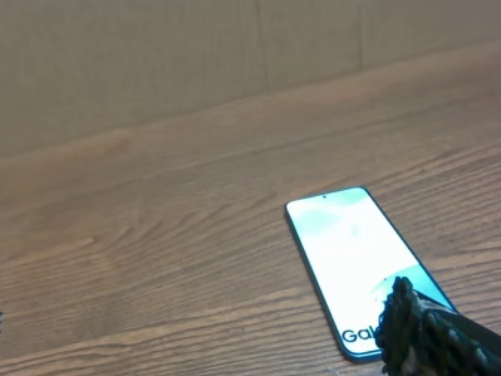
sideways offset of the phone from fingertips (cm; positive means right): 12
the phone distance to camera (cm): 31
